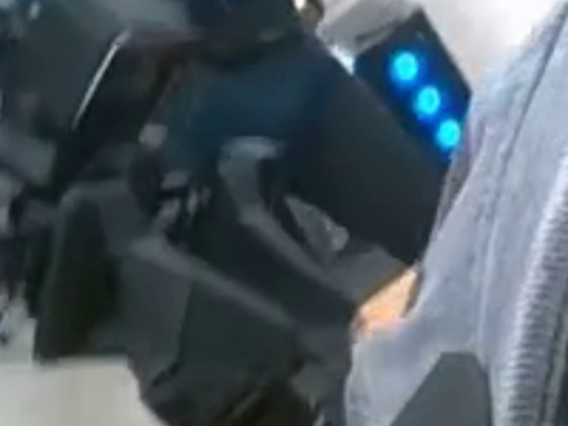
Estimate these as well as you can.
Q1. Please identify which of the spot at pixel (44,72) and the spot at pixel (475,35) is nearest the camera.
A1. The spot at pixel (44,72)

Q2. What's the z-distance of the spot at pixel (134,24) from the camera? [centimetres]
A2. Approximately 32.7 cm

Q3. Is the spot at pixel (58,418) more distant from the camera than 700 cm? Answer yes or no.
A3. No

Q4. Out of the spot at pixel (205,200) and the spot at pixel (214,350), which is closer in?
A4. The spot at pixel (214,350)

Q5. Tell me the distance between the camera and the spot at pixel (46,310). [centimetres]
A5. Approximately 29.8 cm

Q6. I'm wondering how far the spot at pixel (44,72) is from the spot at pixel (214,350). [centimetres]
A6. Approximately 11.6 cm

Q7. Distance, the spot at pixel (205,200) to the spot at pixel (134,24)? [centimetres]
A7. Approximately 7.1 cm

